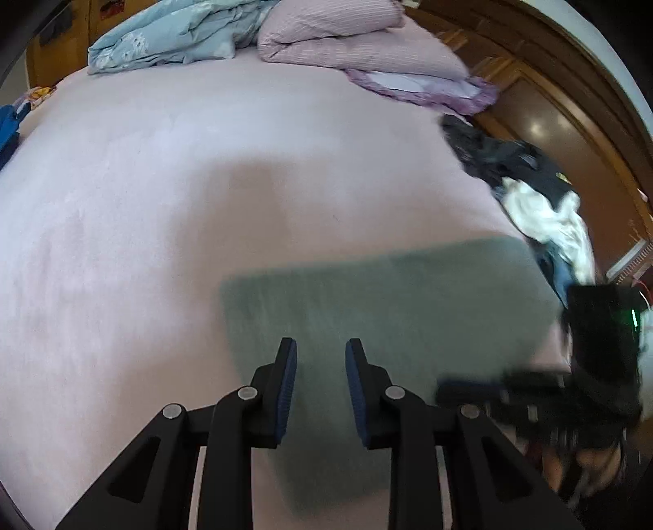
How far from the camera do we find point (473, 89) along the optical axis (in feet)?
1.60

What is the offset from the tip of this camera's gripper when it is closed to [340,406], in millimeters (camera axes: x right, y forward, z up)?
(15, 32, -56)

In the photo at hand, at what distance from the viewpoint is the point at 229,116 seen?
0.912 feet

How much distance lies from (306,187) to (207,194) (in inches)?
3.91

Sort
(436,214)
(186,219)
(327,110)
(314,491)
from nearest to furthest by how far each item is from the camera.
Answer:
(314,491), (186,219), (436,214), (327,110)

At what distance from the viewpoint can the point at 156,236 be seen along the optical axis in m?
0.18

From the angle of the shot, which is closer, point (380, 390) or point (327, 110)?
point (380, 390)

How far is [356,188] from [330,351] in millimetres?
178

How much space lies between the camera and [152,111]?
25.9cm

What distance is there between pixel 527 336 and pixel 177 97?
0.62 metres

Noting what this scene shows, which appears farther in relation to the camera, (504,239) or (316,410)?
(504,239)

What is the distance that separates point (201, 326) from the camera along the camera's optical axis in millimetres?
163

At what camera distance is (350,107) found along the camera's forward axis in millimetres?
362

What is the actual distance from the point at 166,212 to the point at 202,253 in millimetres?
63

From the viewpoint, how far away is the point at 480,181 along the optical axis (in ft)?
1.22

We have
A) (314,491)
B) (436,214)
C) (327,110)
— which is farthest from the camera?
(327,110)

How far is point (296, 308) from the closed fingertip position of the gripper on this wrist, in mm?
60

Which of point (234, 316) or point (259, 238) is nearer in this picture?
point (234, 316)

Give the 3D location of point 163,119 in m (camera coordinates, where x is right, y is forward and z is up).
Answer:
(-0.225, 0.253, 0.230)

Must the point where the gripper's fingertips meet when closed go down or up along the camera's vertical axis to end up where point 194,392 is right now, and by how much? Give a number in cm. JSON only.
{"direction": "down", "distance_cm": 4.2}

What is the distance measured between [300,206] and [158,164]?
17.3 centimetres

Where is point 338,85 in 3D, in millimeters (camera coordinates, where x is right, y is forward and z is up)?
(38, 408, 407)

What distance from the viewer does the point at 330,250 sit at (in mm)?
217

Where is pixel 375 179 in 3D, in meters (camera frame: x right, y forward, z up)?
(0.066, 0.279, 0.120)

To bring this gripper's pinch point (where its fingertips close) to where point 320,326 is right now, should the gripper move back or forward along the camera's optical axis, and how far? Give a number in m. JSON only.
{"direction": "forward", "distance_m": 0.055}

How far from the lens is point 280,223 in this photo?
21.7cm

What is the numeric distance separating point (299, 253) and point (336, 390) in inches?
4.46
